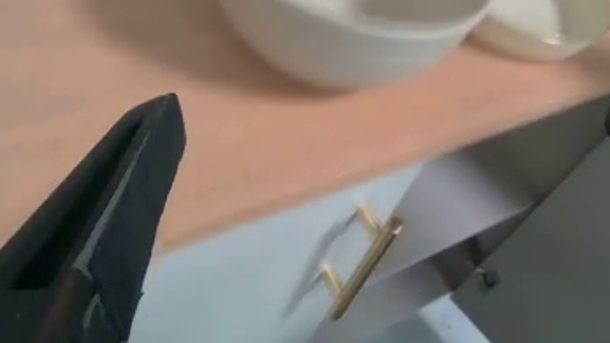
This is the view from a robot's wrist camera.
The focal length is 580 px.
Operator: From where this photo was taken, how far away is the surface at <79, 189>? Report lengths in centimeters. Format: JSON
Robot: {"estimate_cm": 9.9}
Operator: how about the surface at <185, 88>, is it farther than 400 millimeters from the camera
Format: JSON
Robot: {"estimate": false}
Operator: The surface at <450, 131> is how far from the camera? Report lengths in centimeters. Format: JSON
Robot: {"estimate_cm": 27.7}
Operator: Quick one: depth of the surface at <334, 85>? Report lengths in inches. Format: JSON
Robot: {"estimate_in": 10.1}
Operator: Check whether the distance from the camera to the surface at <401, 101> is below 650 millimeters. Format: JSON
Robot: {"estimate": true}
